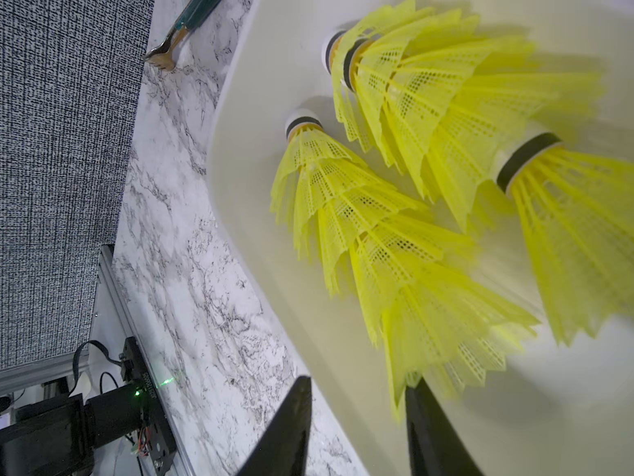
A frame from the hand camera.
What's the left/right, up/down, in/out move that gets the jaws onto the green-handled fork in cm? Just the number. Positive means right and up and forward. [-19.3, 15.1, 31.2]
